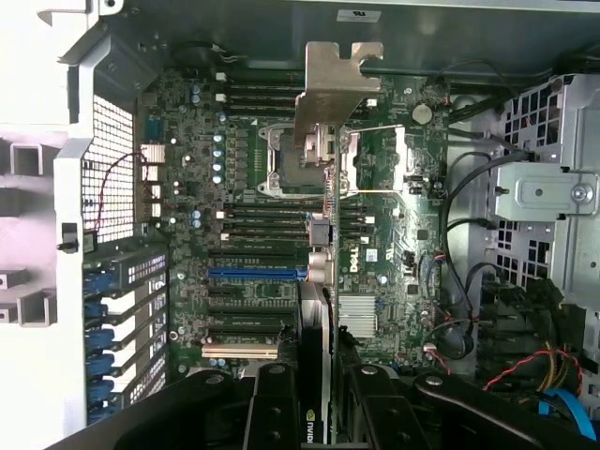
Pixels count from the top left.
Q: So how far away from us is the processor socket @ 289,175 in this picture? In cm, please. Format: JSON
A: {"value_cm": 37.7}
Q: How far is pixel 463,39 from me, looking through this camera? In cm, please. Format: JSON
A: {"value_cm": 28.9}
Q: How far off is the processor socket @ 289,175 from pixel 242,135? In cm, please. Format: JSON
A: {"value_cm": 6.2}
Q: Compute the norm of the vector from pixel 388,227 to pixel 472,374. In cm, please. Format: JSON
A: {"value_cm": 17.8}
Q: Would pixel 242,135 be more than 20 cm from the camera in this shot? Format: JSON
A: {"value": true}
